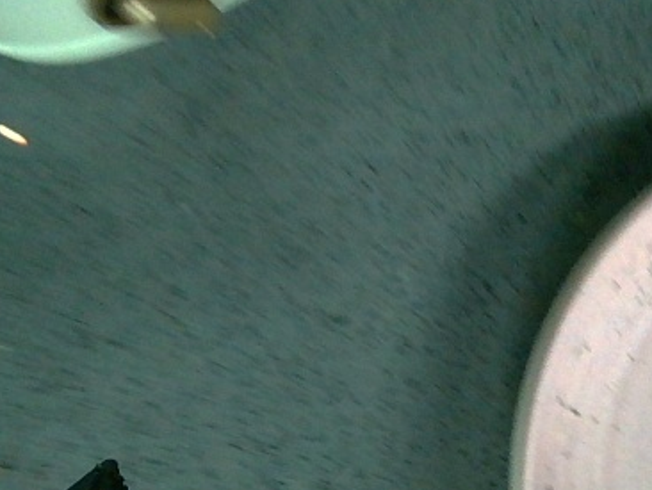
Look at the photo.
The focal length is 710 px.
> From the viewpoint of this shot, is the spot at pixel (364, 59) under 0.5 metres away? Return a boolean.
true
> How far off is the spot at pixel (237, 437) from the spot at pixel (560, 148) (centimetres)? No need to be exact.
15 centimetres
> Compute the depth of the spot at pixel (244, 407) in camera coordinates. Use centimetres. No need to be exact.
24 centimetres
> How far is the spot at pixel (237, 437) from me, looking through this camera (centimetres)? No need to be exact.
23 centimetres
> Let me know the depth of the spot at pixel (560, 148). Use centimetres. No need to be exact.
26 centimetres
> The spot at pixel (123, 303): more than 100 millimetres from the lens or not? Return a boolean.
true
